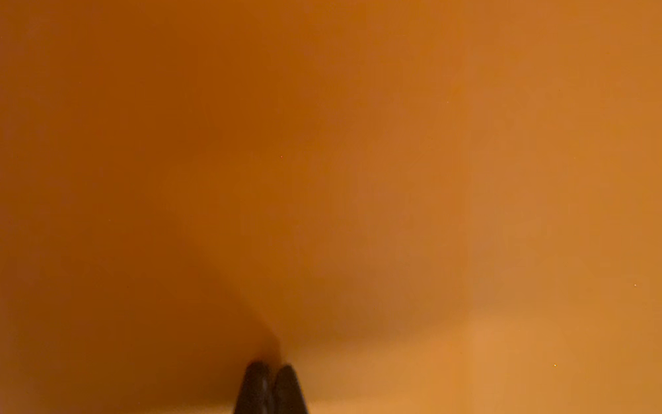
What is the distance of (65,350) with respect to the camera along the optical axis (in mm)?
87

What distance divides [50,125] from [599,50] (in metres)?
0.098

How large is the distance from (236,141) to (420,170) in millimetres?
35

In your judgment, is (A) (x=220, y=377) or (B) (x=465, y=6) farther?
(A) (x=220, y=377)

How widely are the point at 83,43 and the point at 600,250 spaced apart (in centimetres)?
10.6

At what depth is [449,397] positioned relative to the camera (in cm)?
10.9

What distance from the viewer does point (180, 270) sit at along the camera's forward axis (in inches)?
3.38

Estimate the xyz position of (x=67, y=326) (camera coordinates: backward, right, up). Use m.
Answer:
(-0.085, -0.053, -0.022)

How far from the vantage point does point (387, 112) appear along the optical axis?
0.081 metres

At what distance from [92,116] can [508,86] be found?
0.075m

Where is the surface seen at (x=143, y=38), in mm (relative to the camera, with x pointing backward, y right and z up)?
(-68, -32, 27)

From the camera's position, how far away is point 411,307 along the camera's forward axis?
9.8 centimetres

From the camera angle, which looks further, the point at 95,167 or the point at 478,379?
the point at 478,379

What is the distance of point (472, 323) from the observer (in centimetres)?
10.2

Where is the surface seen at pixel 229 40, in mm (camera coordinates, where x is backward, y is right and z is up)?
(-71, -17, 27)

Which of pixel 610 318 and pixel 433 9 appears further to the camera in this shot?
pixel 610 318

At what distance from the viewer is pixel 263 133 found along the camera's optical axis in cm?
7.9

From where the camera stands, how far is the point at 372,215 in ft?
0.291

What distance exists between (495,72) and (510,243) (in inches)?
1.29

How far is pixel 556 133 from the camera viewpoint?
0.089 meters

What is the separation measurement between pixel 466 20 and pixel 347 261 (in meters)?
0.047
